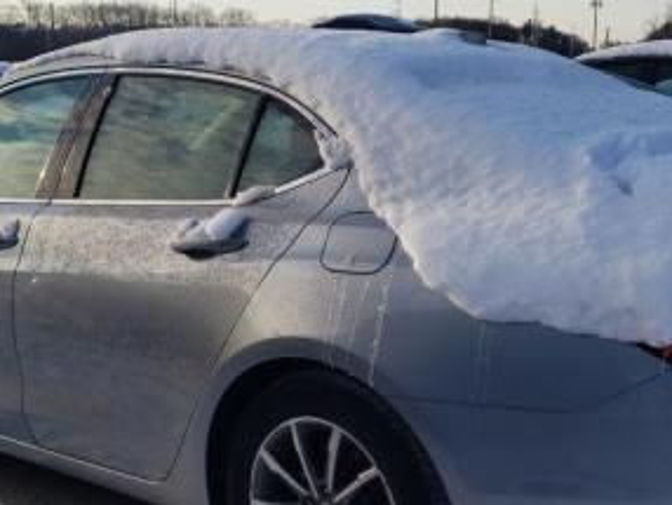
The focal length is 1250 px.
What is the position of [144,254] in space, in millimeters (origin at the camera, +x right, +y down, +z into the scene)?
(-549, 8, 3579)

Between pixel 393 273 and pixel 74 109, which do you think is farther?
pixel 74 109

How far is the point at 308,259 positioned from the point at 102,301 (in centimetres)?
79

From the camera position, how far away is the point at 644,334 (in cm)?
257

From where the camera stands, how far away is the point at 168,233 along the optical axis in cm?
356

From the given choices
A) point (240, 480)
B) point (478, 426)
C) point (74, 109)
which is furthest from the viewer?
point (74, 109)

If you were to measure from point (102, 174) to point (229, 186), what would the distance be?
1.88ft

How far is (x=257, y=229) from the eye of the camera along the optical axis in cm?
334

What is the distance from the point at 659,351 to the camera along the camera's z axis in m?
2.58

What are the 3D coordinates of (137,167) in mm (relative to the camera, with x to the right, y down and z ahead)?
(-602, -255, 3799)

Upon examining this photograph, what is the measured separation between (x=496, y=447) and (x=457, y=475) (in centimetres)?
13

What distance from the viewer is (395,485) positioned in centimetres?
295

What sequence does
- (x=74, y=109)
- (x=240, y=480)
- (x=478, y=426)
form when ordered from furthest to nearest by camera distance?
(x=74, y=109)
(x=240, y=480)
(x=478, y=426)

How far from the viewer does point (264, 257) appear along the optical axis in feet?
10.7

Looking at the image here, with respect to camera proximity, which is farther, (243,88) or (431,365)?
(243,88)

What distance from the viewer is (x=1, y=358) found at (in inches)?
158

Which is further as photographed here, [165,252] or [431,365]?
[165,252]

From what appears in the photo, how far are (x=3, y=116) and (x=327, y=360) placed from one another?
1.91 meters

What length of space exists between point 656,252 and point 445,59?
4.28 feet

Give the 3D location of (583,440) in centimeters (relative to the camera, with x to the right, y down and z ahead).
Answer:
(53, 40, 267)

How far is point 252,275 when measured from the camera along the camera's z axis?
3.27 meters

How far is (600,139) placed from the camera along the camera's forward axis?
3188mm

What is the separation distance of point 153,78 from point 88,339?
2.75ft
